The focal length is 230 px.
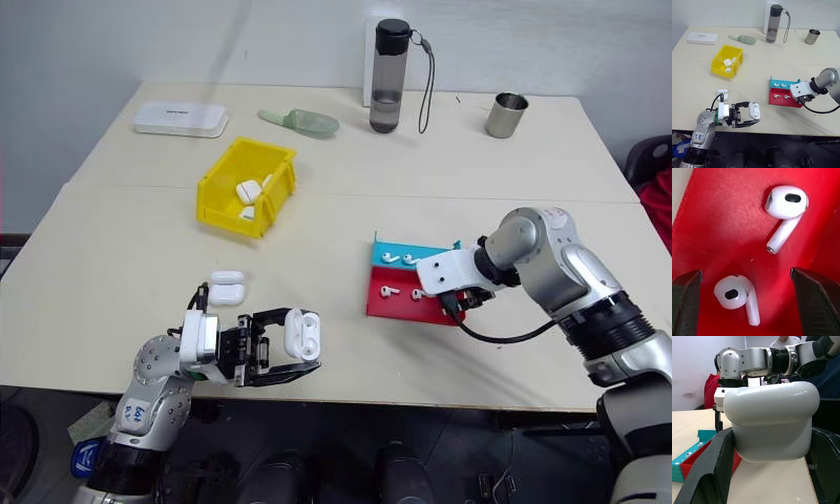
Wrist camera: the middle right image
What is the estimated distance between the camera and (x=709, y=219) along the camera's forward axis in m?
0.10

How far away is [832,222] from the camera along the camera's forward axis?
0.385 ft

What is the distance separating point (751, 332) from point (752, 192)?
68 mm

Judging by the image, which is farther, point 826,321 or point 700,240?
point 700,240

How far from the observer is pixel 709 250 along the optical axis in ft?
0.36

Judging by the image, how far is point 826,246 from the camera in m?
0.12

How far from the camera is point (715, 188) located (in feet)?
0.34

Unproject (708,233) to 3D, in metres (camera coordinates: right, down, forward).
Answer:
(-0.022, -0.009, 0.106)

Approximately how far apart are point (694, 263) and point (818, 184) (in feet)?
0.23

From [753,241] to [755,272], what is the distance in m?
0.02

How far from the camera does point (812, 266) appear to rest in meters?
0.12

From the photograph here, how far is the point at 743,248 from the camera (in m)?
0.11

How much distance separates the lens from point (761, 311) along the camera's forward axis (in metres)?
0.12

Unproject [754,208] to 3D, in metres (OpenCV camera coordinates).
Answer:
(-0.001, -0.021, 0.108)

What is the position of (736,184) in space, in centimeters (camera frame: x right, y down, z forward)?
(-0.9, -3.1, 10.4)

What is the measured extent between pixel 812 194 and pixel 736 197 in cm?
3.7

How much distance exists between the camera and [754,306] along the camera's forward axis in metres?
0.12

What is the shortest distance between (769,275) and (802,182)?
1.89 inches

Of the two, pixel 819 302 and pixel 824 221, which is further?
pixel 824 221

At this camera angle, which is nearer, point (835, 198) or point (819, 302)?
point (819, 302)
